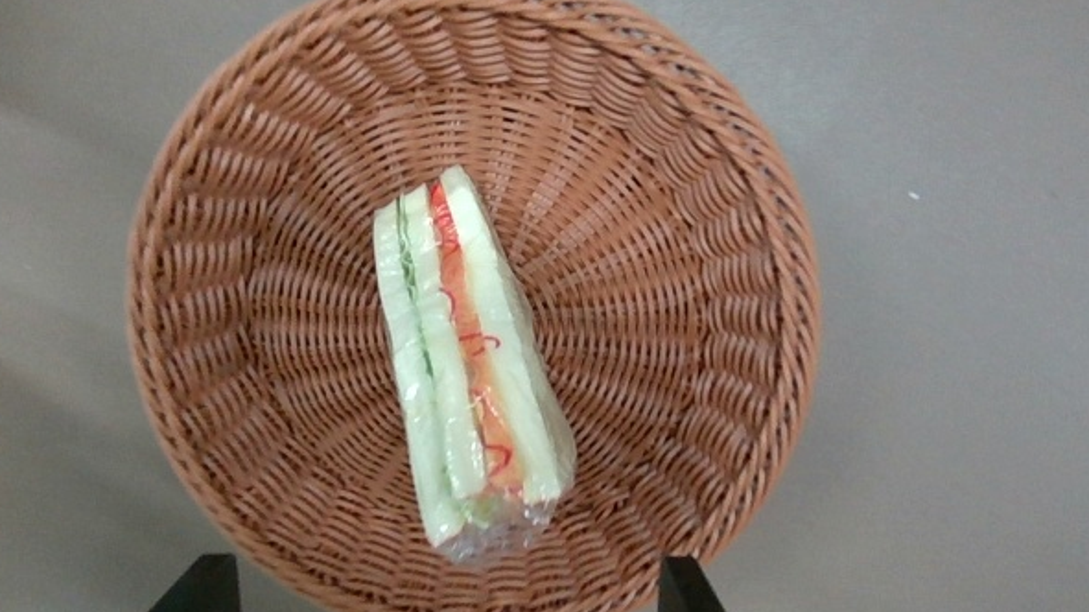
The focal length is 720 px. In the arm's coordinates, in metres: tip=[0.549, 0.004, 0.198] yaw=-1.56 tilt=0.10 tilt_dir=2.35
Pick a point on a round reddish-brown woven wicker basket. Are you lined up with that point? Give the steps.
Round reddish-brown woven wicker basket: pixel (264, 146)
Going straight down, the gripper lands at: (488, 434)
Error right in the picture ≈ -0.104 m
Error up in the picture ≈ 0.099 m
Picture right, in the arm's axes = (cos(yaw), sin(yaw)) = (cos(-1.56), sin(-1.56)) = (0.011, -1.000)
Picture up, in the arm's axes = (-sin(yaw), cos(yaw)) = (1.000, 0.011)
Move = error right × picture right + error up × picture up = -0.104 × (0.011, -1.000) + 0.099 × (1.000, 0.011) = (0.098, 0.105) m
Goal = tip + move = (0.549, 0.004) + (0.098, 0.105) = (0.647, 0.109) m
Distance to move = √(0.098² + 0.105²) = 0.144 m
Lined up (within 0.02 m)? 0.144 ≥ 0.02, so no
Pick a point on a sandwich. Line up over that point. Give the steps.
Sandwich: pixel (468, 369)
Going straight down, the gripper lands at: (488, 434)
Error right in the picture ≈ -0.008 m
Error up in the picture ≈ 0.018 m
Picture right, in the arm's axes = (cos(yaw), sin(yaw)) = (cos(-1.56), sin(-1.56)) = (0.011, -1.000)
Picture up, in the arm's axes = (-sin(yaw), cos(yaw)) = (1.000, 0.011)
Move = error right × picture right + error up × picture up = -0.008 × (0.011, -1.000) + 0.018 × (1.000, 0.011) = (0.018, 0.008) m
Goal = tip + move = (0.549, 0.004) + (0.018, 0.008) = (0.567, 0.012) m
Distance to move = √(0.018² + 0.008²) = 0.01970 m
Already lined up (within 0.02 m)? 0.01970 < 0.02, so yes
